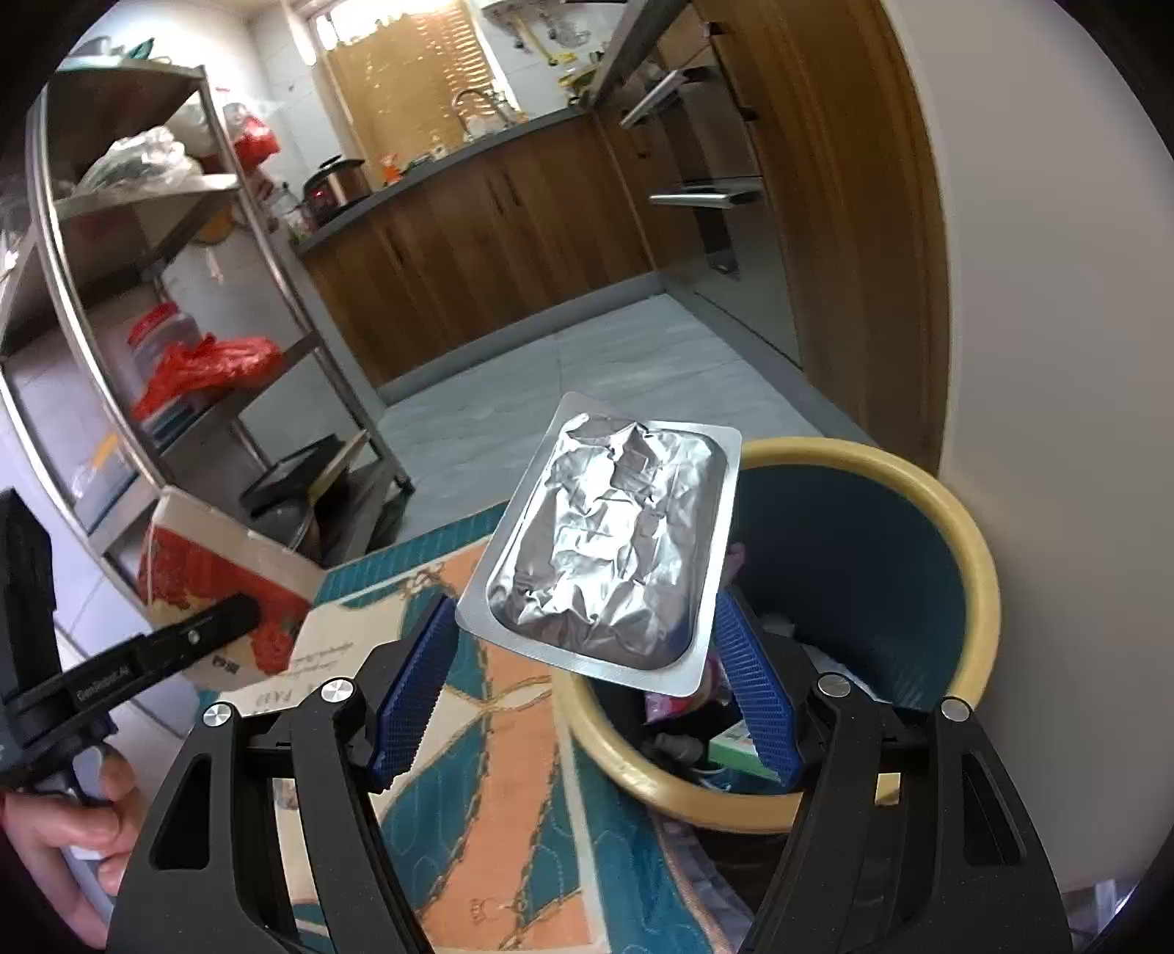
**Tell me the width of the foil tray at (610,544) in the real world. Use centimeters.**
6.4

